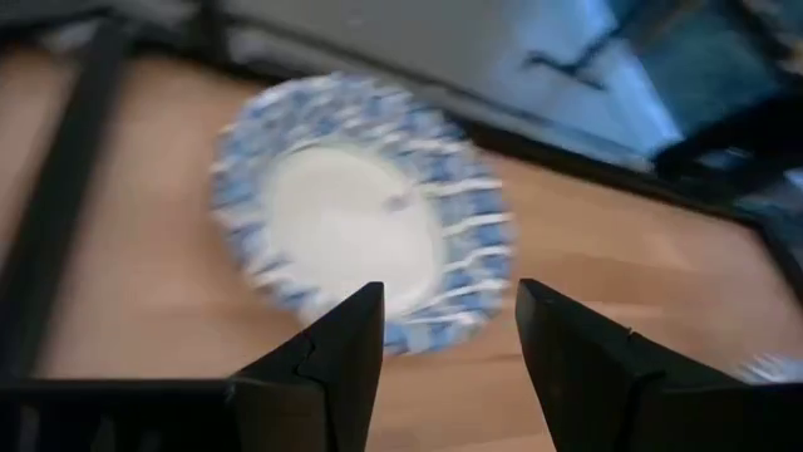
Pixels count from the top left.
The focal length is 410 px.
| the bowl seen at (361, 226) L/R of the fingertips | Left |
| approach-axis distance from the fingertips to the bowl seen at (361, 226) | 15 cm |
